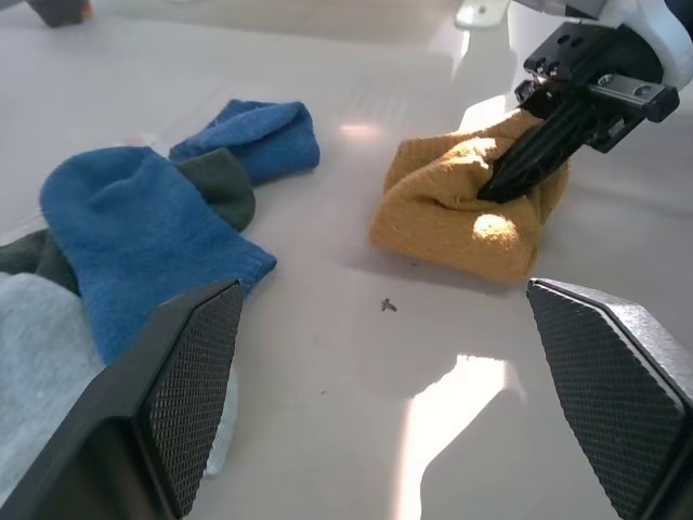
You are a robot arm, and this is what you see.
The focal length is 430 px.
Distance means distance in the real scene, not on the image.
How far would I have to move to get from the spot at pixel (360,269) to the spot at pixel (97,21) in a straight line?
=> 0.500 m
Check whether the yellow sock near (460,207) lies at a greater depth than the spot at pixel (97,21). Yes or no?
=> no
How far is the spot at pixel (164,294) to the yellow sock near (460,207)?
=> 0.153 m
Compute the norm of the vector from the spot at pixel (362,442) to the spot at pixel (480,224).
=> 0.115 m
